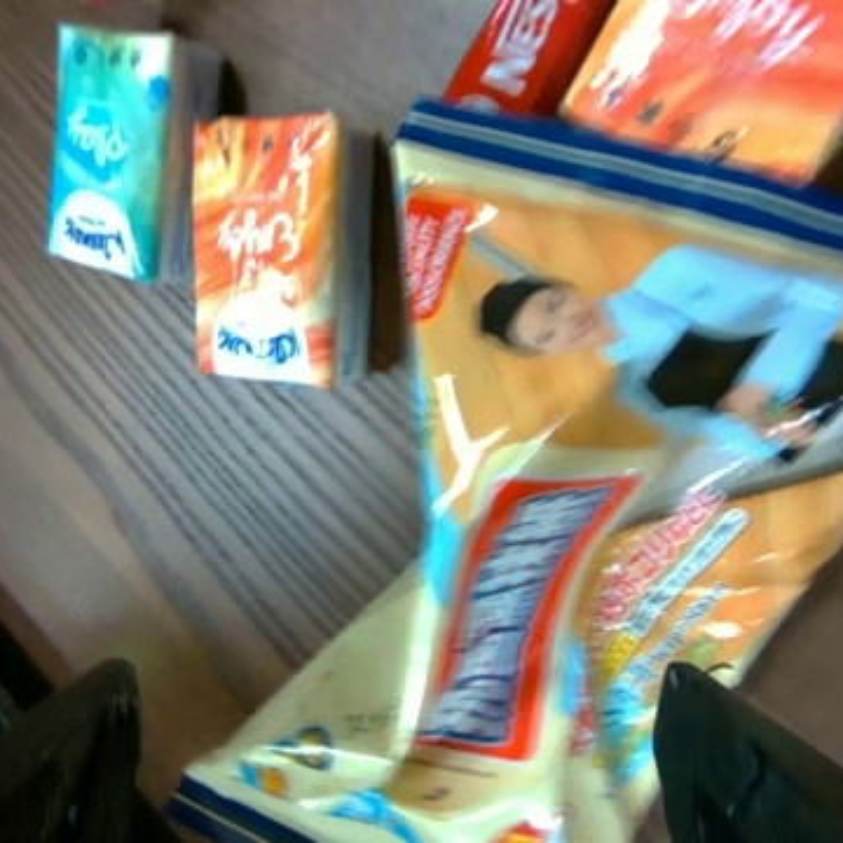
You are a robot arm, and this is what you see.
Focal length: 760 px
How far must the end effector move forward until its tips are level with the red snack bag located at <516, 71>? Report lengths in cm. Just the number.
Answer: 12.5
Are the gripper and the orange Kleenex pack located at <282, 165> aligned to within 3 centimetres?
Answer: nope
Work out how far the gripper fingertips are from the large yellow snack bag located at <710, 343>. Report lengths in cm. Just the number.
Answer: 9.4
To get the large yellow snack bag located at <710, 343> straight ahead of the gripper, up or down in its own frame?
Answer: up
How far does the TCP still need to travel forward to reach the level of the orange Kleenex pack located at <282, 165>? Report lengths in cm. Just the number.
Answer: 14.2
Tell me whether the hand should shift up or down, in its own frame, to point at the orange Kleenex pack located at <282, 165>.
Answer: up
